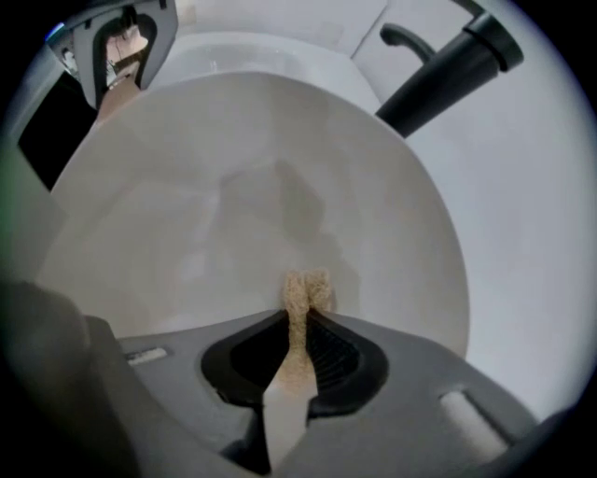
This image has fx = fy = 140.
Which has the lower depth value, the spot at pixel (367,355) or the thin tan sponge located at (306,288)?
Between the thin tan sponge located at (306,288) and the spot at pixel (367,355), the nearer to the camera turns out to be the spot at pixel (367,355).
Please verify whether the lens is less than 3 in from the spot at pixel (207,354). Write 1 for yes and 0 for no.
1
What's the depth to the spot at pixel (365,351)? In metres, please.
The spot at pixel (365,351) lies at roughly 0.049 m from the camera.
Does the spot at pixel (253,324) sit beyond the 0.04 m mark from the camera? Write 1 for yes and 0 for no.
1
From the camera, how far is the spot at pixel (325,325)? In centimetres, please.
The spot at pixel (325,325) is at a depth of 8.1 cm.
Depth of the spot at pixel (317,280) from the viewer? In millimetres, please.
The spot at pixel (317,280) appears at a camera distance of 117 mm.
